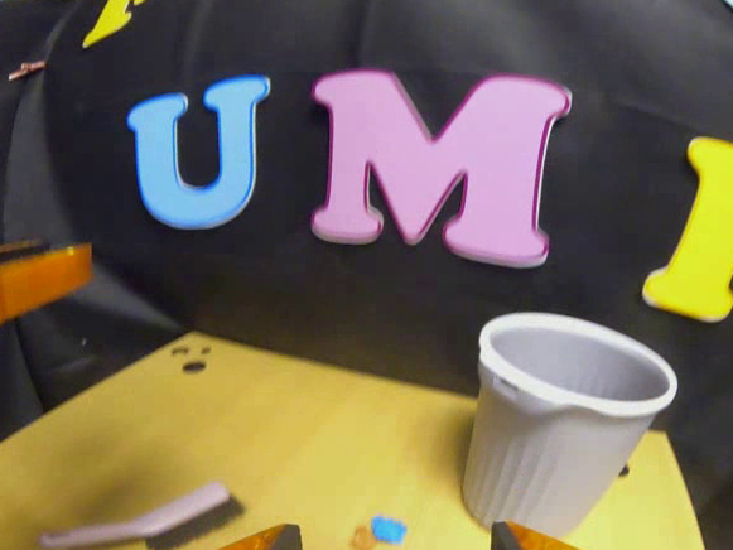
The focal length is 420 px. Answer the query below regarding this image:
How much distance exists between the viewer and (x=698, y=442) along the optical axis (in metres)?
0.50

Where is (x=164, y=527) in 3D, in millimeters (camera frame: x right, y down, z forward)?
(-253, 320, 346)

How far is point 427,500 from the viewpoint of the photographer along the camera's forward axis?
1.530ft

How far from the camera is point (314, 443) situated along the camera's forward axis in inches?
23.66

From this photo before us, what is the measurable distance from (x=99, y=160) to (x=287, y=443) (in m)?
0.75

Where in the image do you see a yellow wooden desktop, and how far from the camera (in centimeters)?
[295, 445], 59.2 centimeters

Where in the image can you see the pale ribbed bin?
(560, 427)

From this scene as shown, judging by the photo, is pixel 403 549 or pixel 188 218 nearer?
pixel 403 549

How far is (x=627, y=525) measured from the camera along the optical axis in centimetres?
36.6

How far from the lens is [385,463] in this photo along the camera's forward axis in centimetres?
55.2

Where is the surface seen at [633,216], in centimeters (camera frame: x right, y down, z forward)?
(34.6, -10.8, 44.9)

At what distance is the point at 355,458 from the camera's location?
563 mm

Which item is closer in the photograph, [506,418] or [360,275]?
[506,418]

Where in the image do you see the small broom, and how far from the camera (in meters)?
[182, 511], 0.366 meters

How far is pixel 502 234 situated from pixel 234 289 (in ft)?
1.62

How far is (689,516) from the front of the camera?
352 mm

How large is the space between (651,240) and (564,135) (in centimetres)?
19.5

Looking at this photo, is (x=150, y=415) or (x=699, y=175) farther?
(x=150, y=415)

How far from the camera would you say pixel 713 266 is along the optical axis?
40.7cm

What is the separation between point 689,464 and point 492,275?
1.984ft
